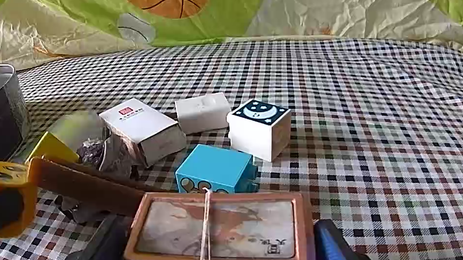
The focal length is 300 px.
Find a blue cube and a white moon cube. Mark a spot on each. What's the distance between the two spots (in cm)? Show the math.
Blue cube: at (215, 170), depth ≈ 17.3 cm
White moon cube: at (259, 127), depth ≈ 21.2 cm
Difference in the image plane ≈ 4.1 cm
Depth difference = 21.2 - 17.3 = 3.9 cm
Straight-line distance = √(difference in the image plane² + depth difference²) = √(4.1² + 3.9²) = 5.7 cm
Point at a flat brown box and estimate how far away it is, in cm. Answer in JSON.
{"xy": [220, 247], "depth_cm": 10.3}
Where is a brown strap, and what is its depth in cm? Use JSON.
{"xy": [88, 185], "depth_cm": 15.0}
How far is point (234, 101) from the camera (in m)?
0.306
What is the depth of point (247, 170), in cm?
17.6
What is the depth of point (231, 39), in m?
0.479
